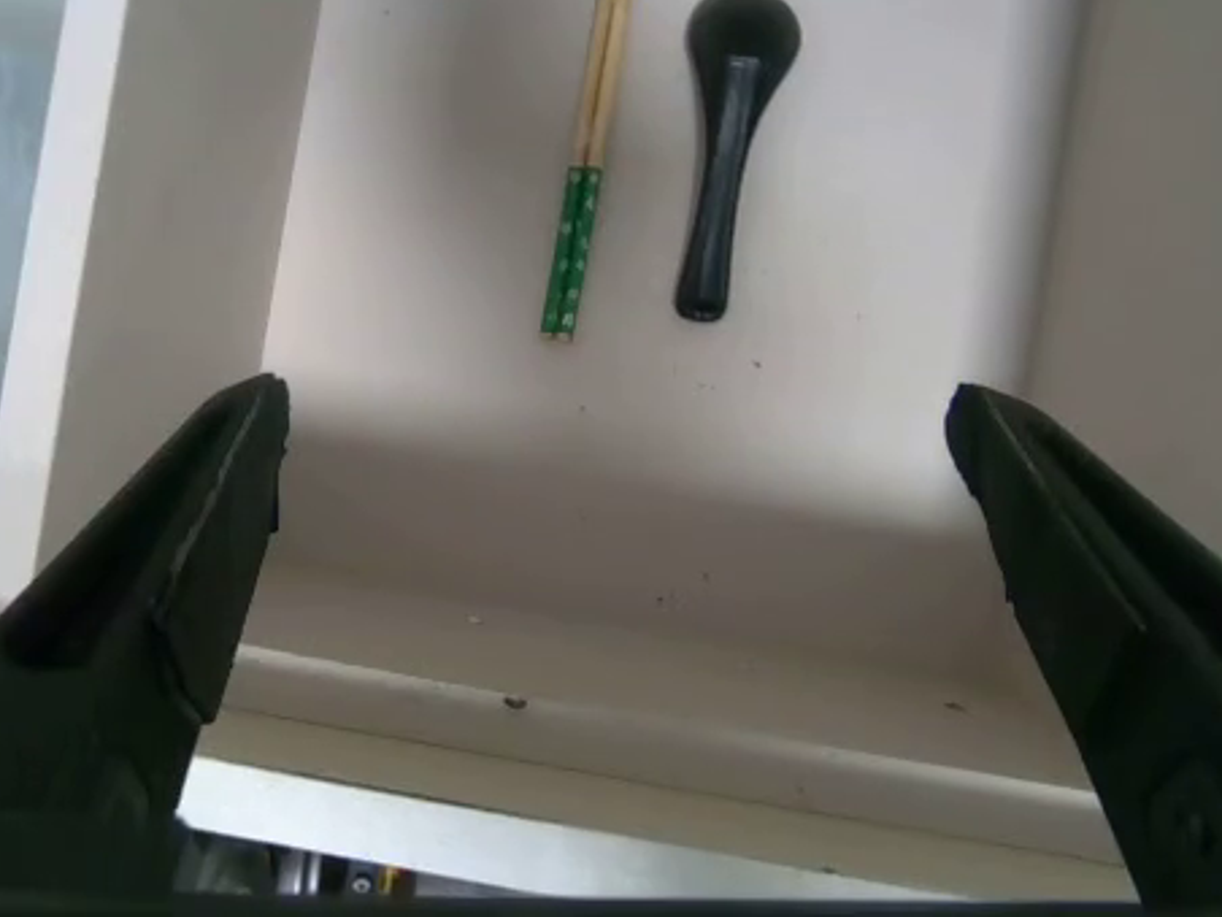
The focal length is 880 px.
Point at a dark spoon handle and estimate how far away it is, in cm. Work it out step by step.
Pixel: (704, 285)
Edge pixels: (697, 320), (749, 58)
Apparent span = sqrt((749 - 697)^2 + (320 - 58)^2) = 267 px
Actual span: about 10.5 cm
Depth = focal length * actual span / apparent span = 880 * 10.5 / 267 = 34.6 cm
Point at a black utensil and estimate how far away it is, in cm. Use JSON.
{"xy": [744, 33], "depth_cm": 34.6}
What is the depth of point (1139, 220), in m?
0.275
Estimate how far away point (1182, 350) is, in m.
0.243
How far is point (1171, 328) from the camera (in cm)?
24.9
